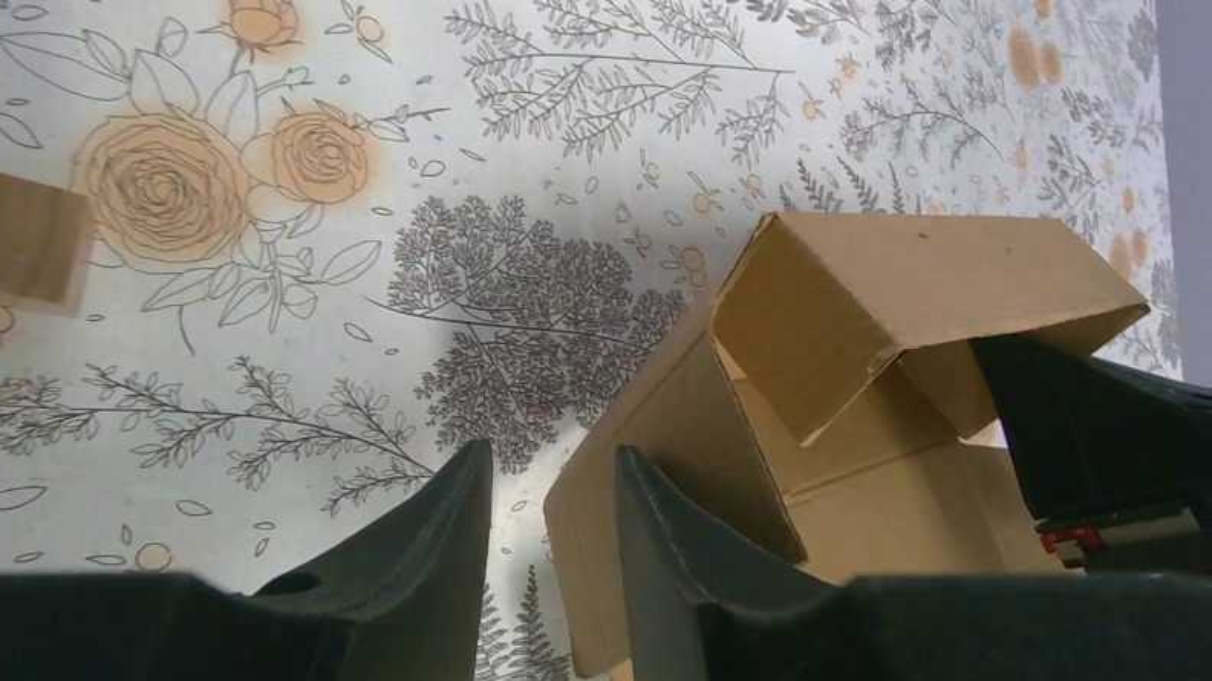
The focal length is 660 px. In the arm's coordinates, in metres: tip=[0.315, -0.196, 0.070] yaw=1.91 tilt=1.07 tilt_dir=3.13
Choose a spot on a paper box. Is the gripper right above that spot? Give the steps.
Paper box: at (804, 398)
Where the gripper would land: (448, 450)
Gap right in the picture ~ 0.062 m
Gap up in the picture ~ 0.014 m
Picture right, in the arm's axes = (cos(yaw), sin(yaw)) = (cos(1.91), sin(1.91)) = (-0.333, 0.943)
Picture up, in the arm's axes = (-sin(yaw), cos(yaw)) = (-0.943, -0.333)
Move = gap right * picture right + gap up * picture up = 0.062 * (-0.333, 0.943) + 0.014 * (-0.943, -0.333) = (-0.034, 0.054) m
Goal = tip + move = (0.315, -0.196) + (-0.034, 0.054) = (0.281, -0.142) m
Length of the move = sqrt((-0.034)**2 + 0.054**2) = 0.064 m
Lined up (within 0.02 m)? 0.064 >= 0.02, so no
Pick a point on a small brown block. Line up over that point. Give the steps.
Small brown block: at (2, 225)
Where the gripper would land: (448, 450)
Gap right in the picture ~ -0.106 m
Gap up in the picture ~ 0.046 m
Picture right, in the arm's axes = (cos(yaw), sin(yaw)) = (cos(1.91), sin(1.91)) = (-0.333, 0.943)
Picture up, in the arm's axes = (-sin(yaw), cos(yaw)) = (-0.943, -0.333)
Move = gap right * picture right + gap up * picture up = -0.106 * (-0.333, 0.943) + 0.046 * (-0.943, -0.333) = (-0.008, -0.115) m
Goal = tip + move = (0.315, -0.196) + (-0.008, -0.115) = (0.307, -0.311) m
Length of the move = sqrt((-0.008)**2 + (-0.115)**2) = 0.115 m
Lined up to begin with (within 0.02 m)? 0.115 >= 0.02, so no
